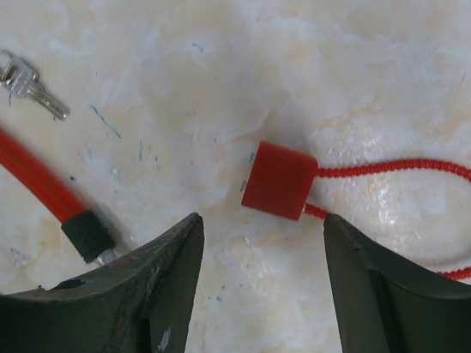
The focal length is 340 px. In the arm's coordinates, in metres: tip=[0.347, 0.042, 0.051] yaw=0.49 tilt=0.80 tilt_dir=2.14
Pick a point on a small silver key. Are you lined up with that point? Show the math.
Small silver key: pixel (18, 77)
Spot straight below the gripper: (269, 211)
Offset right in the image ≈ -0.140 m
Offset up in the image ≈ 0.070 m
Image right, in the arm's axes = (cos(yaw), sin(yaw)) = (cos(0.49), sin(0.49)) = (0.882, 0.471)
Image up, in the arm's axes = (-sin(yaw), cos(yaw)) = (-0.471, 0.882)
Move = offset right * image right + offset up * image up = -0.140 * (0.882, 0.471) + 0.070 * (-0.471, 0.882) = (-0.156, -0.004) m
Goal = tip + move = (0.347, 0.042) + (-0.156, -0.004) = (0.191, 0.038) m
Distance to move = sqrt((-0.156)^2 + (-0.004)^2) = 0.156 m
Lined up (within 0.02 m)? 0.156 >= 0.02, so no
